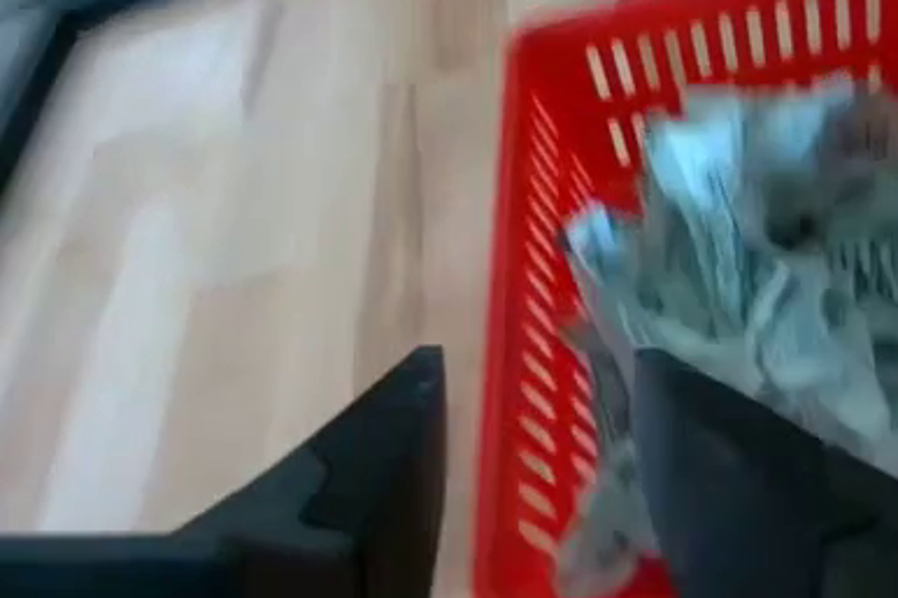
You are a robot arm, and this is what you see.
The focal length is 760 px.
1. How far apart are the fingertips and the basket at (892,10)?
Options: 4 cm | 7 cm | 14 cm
14 cm
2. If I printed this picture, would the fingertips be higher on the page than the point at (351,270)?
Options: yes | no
no
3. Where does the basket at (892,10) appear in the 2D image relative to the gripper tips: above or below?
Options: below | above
above
